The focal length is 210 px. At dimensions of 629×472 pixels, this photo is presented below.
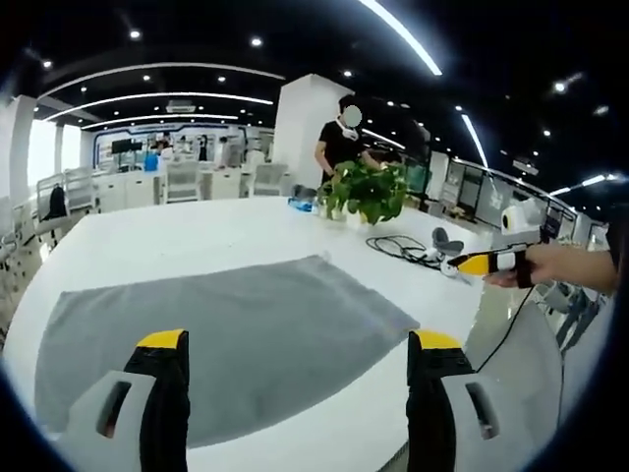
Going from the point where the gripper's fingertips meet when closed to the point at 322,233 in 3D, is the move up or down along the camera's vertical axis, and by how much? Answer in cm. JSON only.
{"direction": "up", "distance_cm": 7.1}

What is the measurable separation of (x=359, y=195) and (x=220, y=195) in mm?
2345

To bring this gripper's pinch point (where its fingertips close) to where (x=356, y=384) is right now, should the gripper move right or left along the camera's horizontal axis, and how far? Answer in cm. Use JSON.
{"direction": "right", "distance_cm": 7.0}

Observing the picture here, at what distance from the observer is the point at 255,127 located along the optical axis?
564.2cm

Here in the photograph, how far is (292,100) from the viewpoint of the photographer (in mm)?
3315

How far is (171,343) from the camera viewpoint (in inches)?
3.10

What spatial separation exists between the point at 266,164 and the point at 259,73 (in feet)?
7.044

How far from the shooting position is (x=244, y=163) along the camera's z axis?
3.247 metres

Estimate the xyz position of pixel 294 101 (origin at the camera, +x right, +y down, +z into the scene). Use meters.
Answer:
(-0.228, -2.538, 3.256)

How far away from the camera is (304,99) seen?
118.71 inches

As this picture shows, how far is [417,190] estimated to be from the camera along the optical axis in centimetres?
178.7

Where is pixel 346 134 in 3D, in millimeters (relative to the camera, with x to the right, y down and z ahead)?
(337, -890, 1593)

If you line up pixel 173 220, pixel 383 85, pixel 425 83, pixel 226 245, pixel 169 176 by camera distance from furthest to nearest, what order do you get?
1. pixel 383 85
2. pixel 425 83
3. pixel 169 176
4. pixel 173 220
5. pixel 226 245

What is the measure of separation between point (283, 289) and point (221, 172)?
2.567 m

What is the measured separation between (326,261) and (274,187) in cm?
266.6

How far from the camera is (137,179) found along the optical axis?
1.837 meters

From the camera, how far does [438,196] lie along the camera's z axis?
5208 mm

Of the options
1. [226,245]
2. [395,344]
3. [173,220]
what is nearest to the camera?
[395,344]

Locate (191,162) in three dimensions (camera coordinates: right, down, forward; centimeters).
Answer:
(-149.8, -99.0, 227.9)

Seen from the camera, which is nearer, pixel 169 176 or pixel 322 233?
pixel 322 233

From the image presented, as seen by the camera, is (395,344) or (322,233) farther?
(322,233)

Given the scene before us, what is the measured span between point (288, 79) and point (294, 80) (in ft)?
0.410

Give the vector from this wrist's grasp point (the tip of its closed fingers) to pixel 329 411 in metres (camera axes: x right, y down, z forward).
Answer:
(0.031, 0.159, 0.064)

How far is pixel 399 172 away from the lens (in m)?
0.760

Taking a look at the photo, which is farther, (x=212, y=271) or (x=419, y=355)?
(x=212, y=271)

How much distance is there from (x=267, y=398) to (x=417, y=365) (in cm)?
20.6

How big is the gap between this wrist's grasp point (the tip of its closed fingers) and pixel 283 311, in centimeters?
24.8
